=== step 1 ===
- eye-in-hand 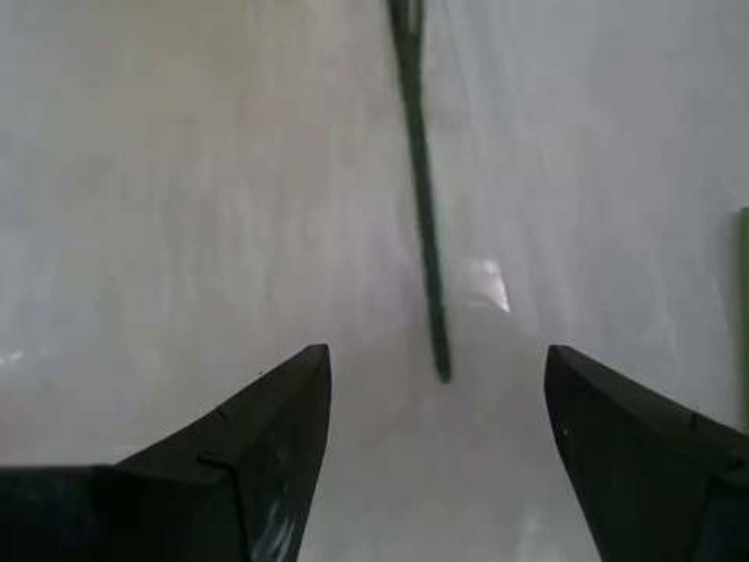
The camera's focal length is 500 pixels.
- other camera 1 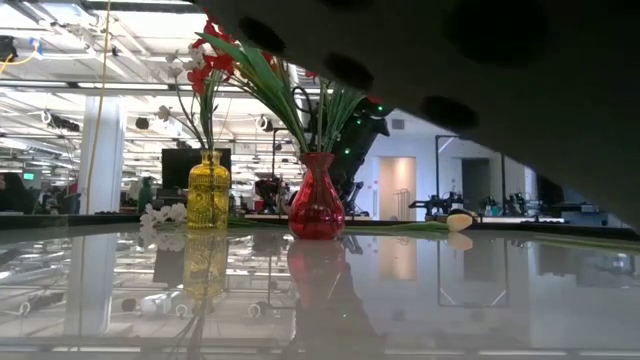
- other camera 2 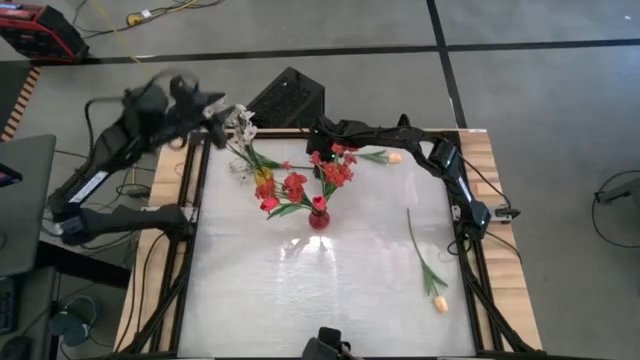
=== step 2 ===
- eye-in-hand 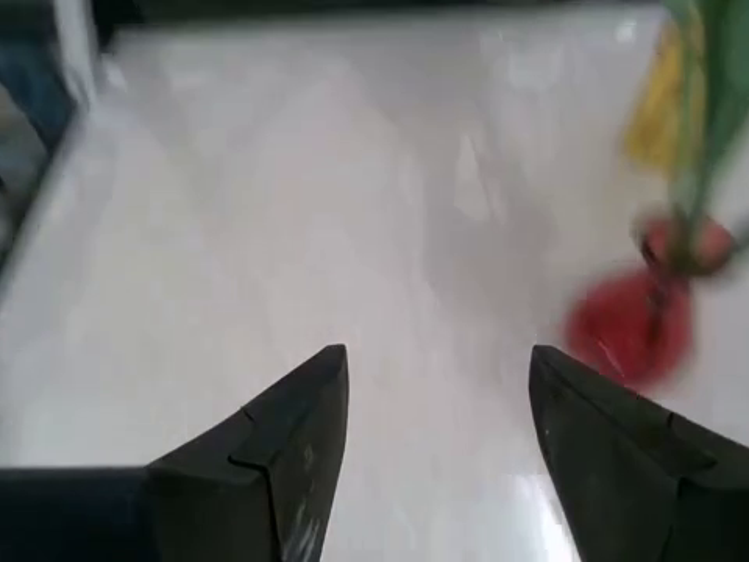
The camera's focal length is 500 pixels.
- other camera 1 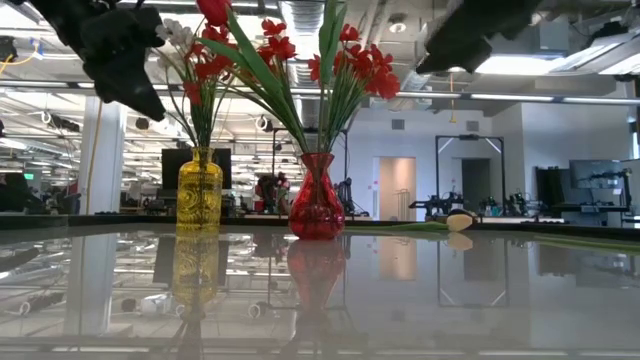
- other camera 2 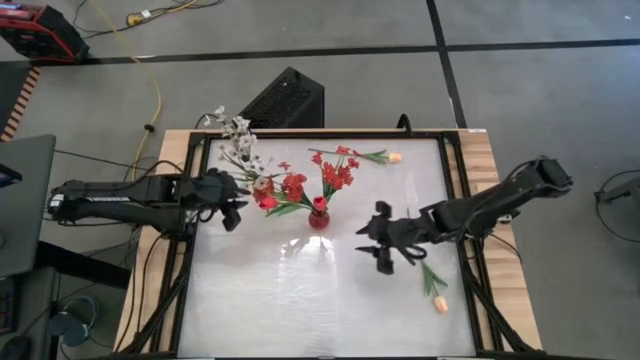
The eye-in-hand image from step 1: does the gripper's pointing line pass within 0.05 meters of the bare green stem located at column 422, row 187 Yes
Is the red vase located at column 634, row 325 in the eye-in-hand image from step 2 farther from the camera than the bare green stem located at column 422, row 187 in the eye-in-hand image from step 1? Yes
